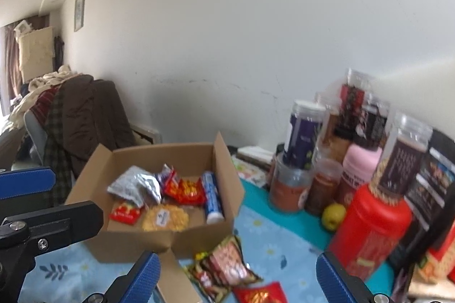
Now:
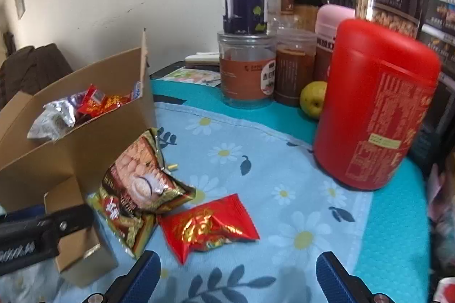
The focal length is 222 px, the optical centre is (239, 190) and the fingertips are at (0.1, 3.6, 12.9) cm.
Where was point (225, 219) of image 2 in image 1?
[273, 295]
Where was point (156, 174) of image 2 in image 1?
[242, 267]
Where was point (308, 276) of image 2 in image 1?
out of view
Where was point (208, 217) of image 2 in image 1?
[266, 294]
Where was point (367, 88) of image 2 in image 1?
[361, 235]
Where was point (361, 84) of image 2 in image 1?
[358, 231]
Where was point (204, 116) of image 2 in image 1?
[257, 218]
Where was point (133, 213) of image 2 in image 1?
[222, 285]
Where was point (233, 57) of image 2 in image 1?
[284, 182]
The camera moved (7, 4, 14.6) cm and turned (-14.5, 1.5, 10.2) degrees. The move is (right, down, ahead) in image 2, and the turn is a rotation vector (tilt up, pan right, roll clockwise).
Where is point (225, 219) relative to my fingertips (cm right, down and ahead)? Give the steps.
Same point in image 1: (273, 295)
Lens distortion: too large to triangulate
Estimated depth ≈ 16.1 cm
Right of the camera = (x − centre x) × depth / focal length = (225 − 239) × 16.1 / 222 = -1.0 cm
Down from the camera = (y − centre y) × depth / focal length = (219 − 190) × 16.1 / 222 = 2.1 cm
From the fingertips = (right, down, depth) − fingertips = (-1.0, 2.1, 16.1) − (0.1, 3.6, 12.9) = (-1.1, -1.5, 3.2) cm
Between the fingers? no
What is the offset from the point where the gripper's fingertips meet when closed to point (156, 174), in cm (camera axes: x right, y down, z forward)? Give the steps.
Same point in image 1: (242, 267)
Lens distortion: too large to triangulate
Estimated depth ≈ 15.5 cm
Right of the camera ≈ -6.1 cm
Down from the camera ≈ -1.2 cm
From the fingertips = (right, down, depth) − fingertips = (-6.1, -1.2, 15.5) − (0.1, 3.6, 12.9) = (-6.2, -4.8, 2.6) cm
Between the fingers? no
